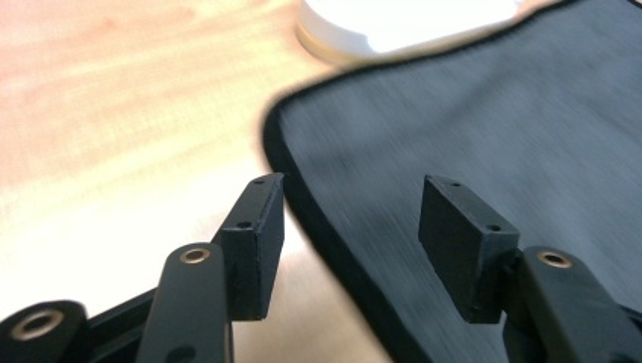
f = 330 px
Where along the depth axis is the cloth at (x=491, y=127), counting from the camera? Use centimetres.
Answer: 18.0 centimeters.
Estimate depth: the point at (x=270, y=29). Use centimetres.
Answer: 19.6 centimeters.
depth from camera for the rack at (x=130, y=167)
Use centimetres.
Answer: Not in this picture.
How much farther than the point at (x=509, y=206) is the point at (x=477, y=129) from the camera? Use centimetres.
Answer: 2.6 centimeters.
